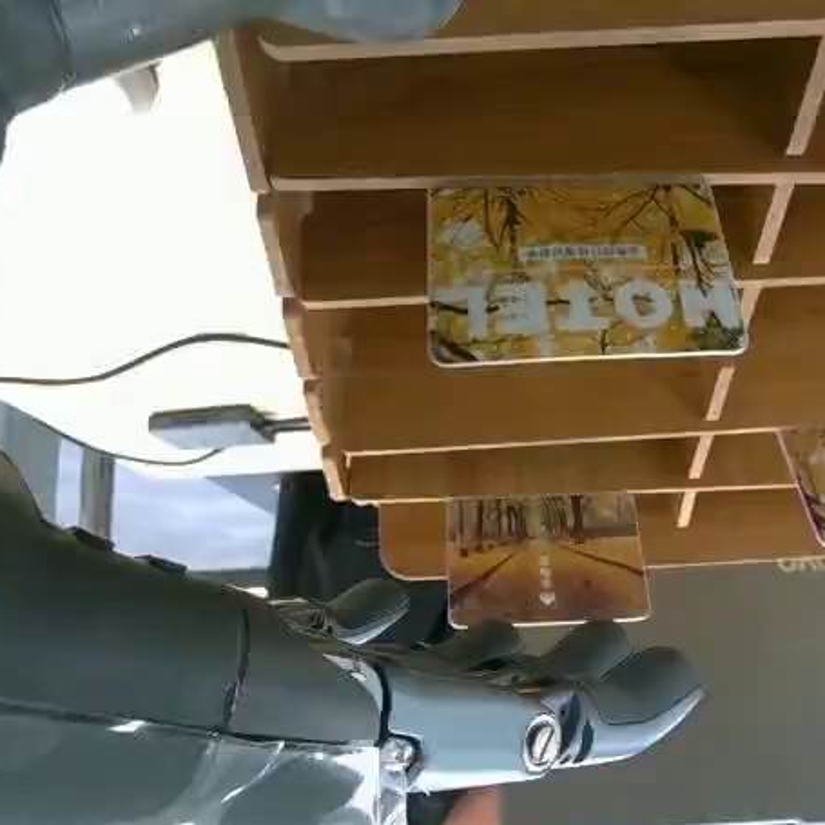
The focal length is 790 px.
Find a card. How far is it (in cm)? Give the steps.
Position in the image: (546, 566)
Edges: (449, 564), (641, 555)
Size in pixels = sqrt((641 - 449)**2 + (564 - 555)**2) = 192 px
Actual size ~ 5.4 cm
Depth = focal length * actual size / size in pixels = 790 * 5.4 / 192 = 22.2 cm
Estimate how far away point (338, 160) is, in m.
0.148
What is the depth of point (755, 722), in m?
0.358
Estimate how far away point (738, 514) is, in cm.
25.2
